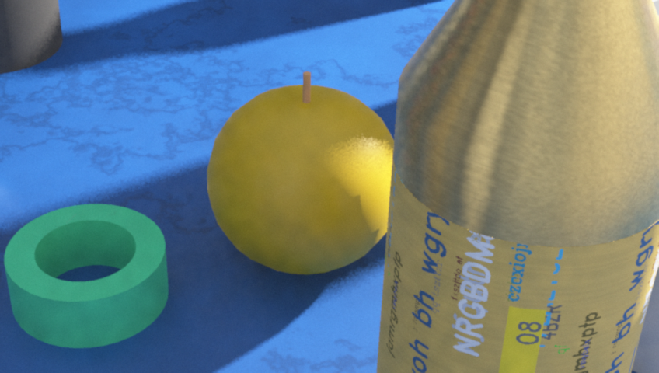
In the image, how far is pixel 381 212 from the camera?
0.354 m

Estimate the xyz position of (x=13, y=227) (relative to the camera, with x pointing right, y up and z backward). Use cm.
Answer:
(-11.3, -1.5, -39.4)

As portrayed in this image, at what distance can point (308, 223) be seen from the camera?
13.49 inches

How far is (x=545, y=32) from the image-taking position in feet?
0.697

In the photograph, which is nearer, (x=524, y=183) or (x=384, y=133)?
(x=524, y=183)

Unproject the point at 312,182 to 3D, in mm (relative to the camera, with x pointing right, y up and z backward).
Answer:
(-5, 1, -340)

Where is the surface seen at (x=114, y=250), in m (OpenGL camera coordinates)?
(-0.072, -0.022, -0.373)

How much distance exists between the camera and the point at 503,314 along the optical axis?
0.236 metres

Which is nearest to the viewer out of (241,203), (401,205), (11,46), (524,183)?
(524,183)

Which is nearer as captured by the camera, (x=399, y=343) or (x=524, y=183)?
(x=524, y=183)

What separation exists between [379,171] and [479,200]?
128 millimetres

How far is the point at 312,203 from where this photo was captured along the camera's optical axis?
0.340m

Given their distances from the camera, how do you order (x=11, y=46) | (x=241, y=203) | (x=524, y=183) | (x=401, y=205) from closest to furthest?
(x=524, y=183) → (x=401, y=205) → (x=241, y=203) → (x=11, y=46)

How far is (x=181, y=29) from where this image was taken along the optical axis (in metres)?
0.526

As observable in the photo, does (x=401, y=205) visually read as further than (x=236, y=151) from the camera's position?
No

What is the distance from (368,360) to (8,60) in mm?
234

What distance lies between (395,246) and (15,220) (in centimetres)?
19.4

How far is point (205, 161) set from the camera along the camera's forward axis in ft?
1.421

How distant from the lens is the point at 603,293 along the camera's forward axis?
235 mm

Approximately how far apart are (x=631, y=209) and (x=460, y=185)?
0.114 ft

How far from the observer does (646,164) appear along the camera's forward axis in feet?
0.717

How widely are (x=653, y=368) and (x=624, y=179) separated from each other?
14.0 centimetres
